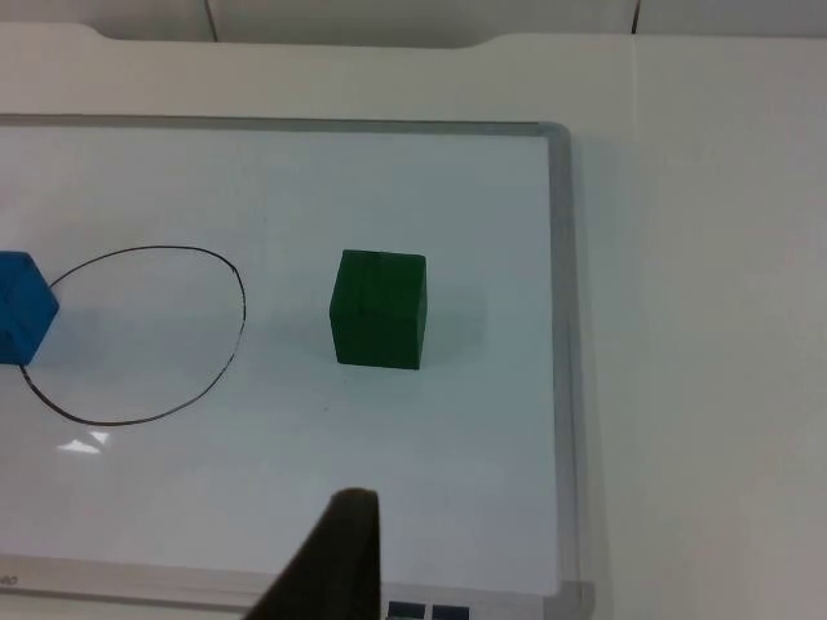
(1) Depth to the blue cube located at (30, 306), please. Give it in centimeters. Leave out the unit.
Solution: 47.2
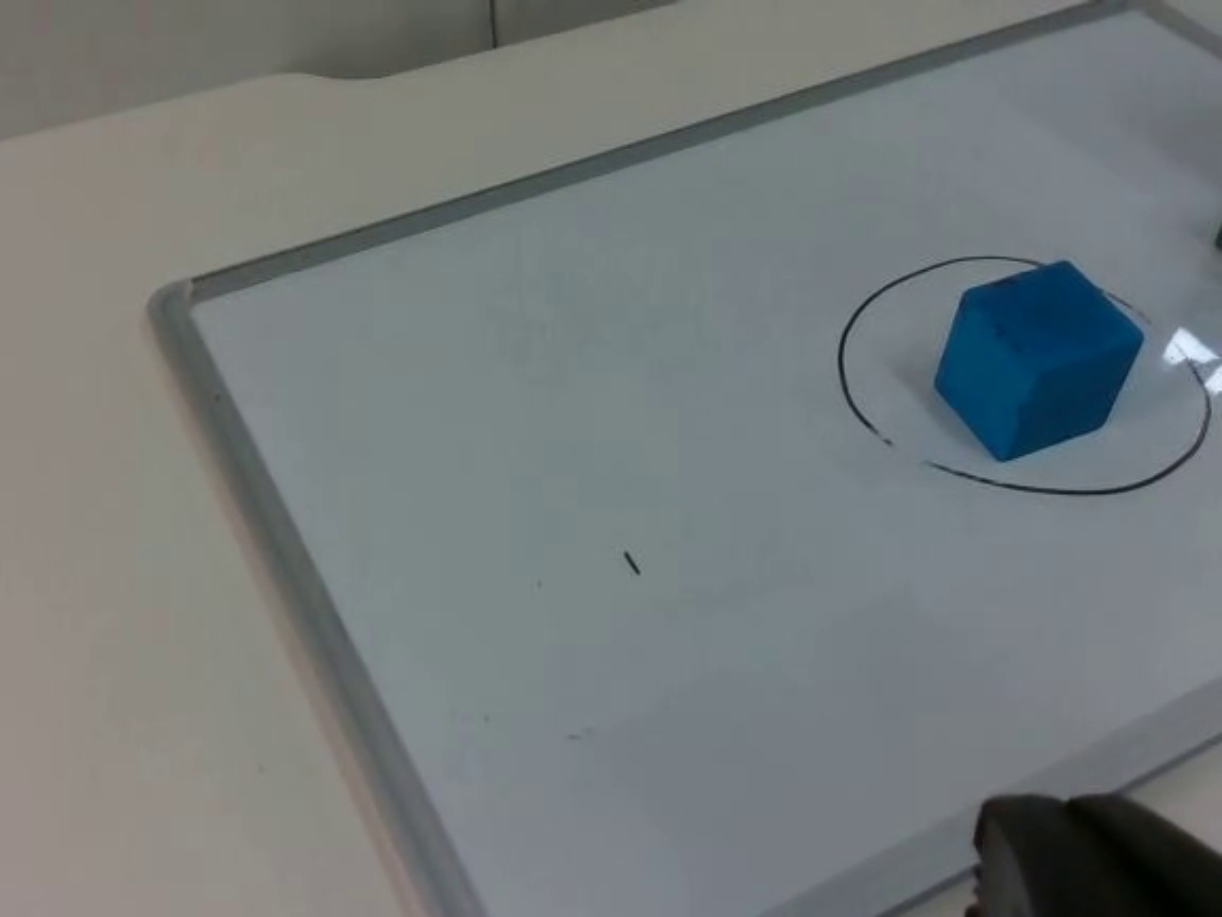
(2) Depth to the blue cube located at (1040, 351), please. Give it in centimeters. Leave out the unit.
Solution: 48.2
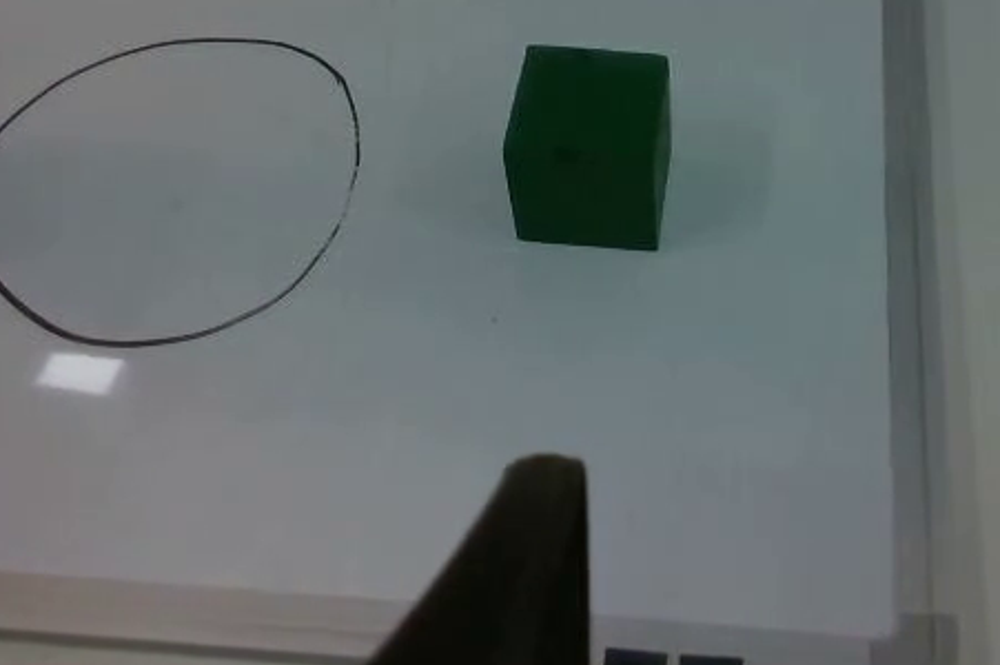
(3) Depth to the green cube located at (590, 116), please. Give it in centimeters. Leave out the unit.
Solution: 44.1
